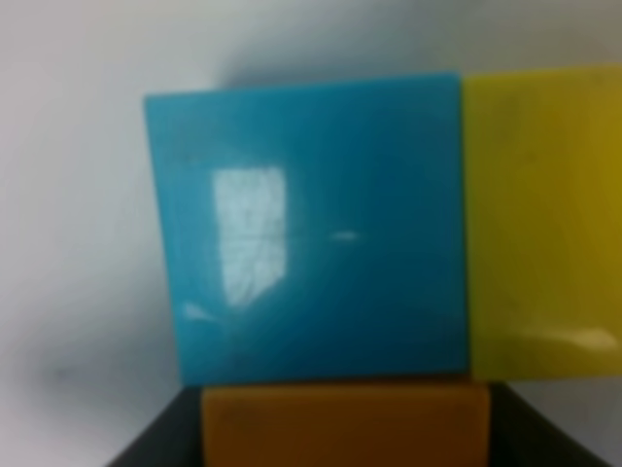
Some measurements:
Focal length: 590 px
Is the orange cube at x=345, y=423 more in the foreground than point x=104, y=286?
yep
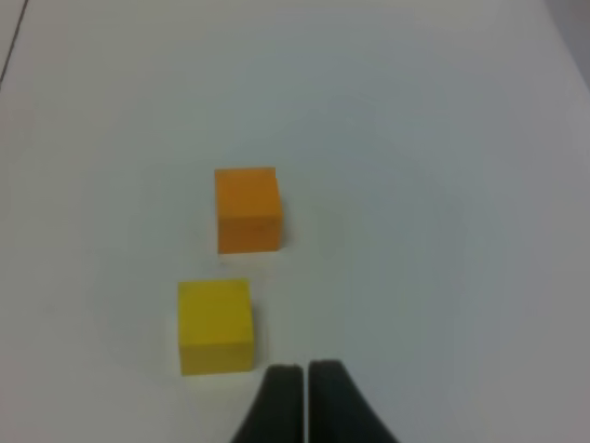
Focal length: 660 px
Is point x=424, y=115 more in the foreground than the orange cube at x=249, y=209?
nope
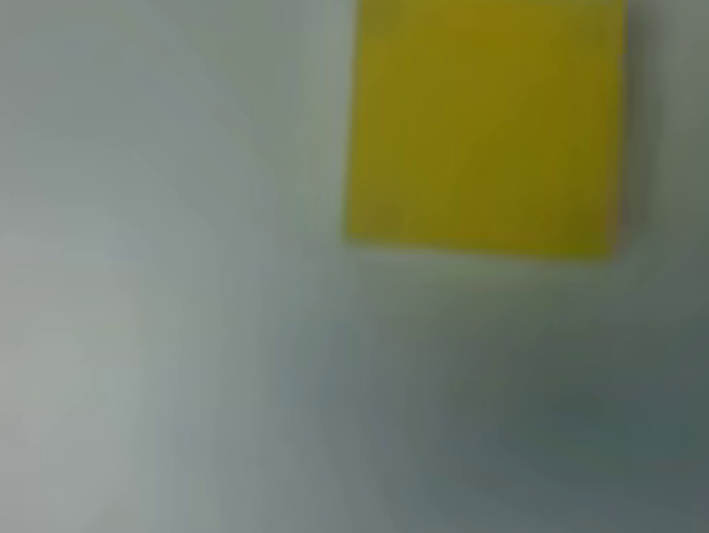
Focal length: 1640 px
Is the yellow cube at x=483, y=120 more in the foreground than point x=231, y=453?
yep
